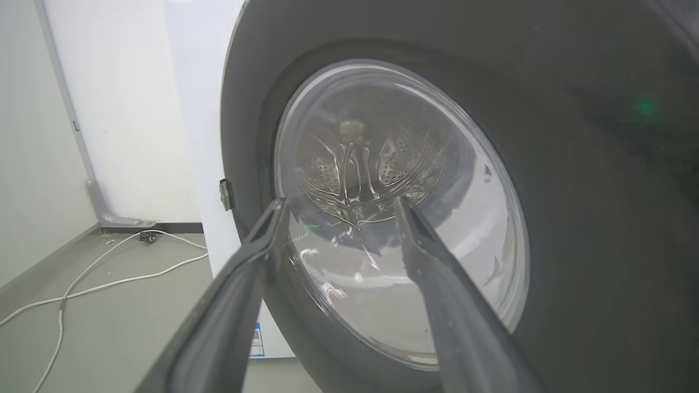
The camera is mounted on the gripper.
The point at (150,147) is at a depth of 0.991 meters.
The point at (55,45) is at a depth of 0.825 meters.
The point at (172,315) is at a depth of 0.762 meters.
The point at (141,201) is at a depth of 1.081 meters.
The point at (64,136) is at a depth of 0.897 meters.
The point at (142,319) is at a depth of 0.744 meters.
